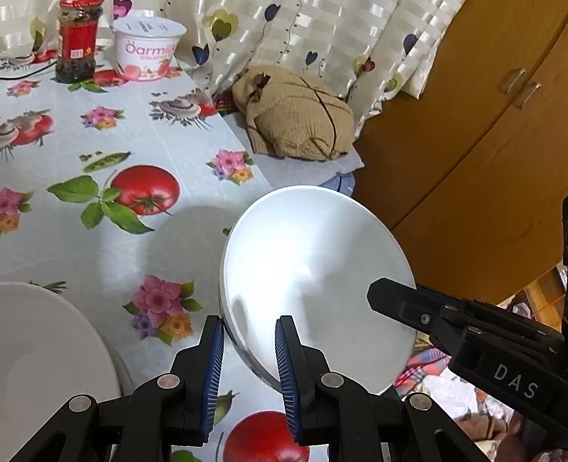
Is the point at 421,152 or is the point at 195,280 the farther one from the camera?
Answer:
point at 421,152
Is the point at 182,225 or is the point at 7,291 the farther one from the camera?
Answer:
point at 182,225
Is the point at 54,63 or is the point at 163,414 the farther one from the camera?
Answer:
point at 54,63
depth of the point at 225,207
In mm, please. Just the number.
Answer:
282
